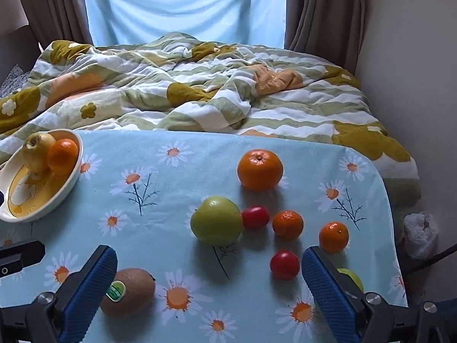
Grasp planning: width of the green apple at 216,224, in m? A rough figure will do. approximately 0.05 metres
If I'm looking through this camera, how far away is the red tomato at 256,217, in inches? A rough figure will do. approximately 10 inches
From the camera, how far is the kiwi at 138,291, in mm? approximately 203 millimetres
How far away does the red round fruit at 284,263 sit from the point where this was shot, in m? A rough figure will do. approximately 0.22 metres
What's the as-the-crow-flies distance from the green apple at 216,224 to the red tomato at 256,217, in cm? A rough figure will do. approximately 5 centimetres
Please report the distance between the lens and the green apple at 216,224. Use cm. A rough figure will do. approximately 23 centimetres
